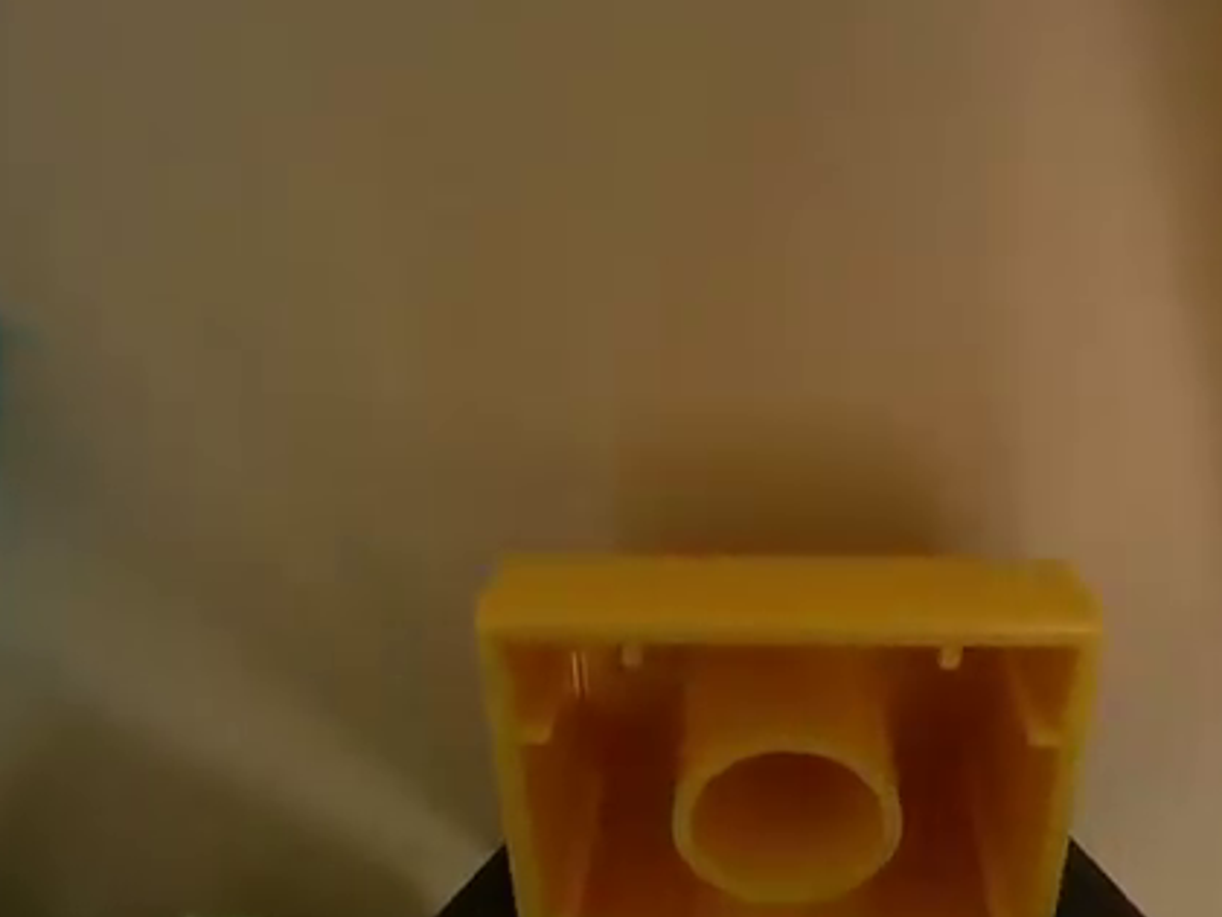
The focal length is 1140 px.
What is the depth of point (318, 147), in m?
0.070
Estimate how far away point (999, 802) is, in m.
0.068
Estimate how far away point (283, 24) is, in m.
0.067
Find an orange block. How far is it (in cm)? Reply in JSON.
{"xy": [789, 775], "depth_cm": 6.8}
